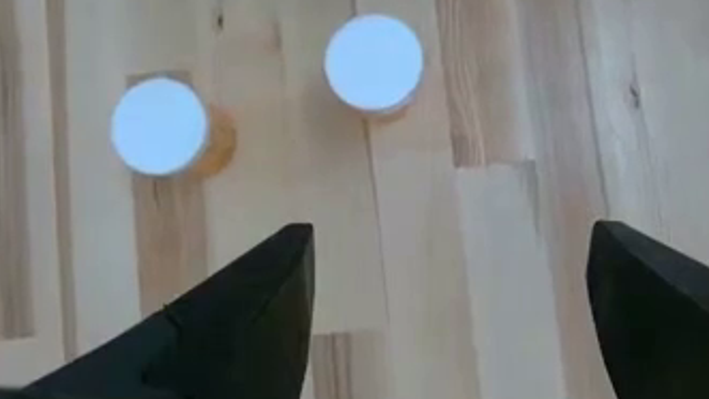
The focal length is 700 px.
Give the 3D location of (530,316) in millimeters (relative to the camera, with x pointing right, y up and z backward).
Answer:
(94, -61, -371)

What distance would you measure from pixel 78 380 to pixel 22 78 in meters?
0.38

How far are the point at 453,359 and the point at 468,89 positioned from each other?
14.5 centimetres

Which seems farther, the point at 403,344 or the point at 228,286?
the point at 403,344

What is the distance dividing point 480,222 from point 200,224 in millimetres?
153

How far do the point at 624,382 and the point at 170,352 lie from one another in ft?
0.20

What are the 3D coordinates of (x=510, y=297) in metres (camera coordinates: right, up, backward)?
(0.084, -0.051, -0.372)

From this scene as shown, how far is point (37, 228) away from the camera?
1.296 ft

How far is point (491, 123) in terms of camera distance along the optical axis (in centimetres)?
37.5

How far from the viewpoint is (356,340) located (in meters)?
0.38

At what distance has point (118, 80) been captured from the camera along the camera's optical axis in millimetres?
393

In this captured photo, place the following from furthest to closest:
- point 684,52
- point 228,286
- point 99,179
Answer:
point 99,179
point 684,52
point 228,286

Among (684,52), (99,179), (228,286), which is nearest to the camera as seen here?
(228,286)

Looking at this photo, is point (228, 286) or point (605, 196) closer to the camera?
point (228, 286)

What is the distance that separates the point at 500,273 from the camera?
14.68 inches

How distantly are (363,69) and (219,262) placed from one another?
0.460 feet

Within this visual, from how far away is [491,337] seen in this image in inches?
14.66

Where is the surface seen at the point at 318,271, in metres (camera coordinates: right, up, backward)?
(-0.019, -0.038, -0.381)

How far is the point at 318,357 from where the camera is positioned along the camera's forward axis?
14.97 inches

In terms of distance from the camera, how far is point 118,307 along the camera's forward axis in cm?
39.0

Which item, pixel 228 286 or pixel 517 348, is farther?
pixel 517 348

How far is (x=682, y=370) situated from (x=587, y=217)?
0.30 meters

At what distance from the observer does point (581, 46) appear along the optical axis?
371 mm
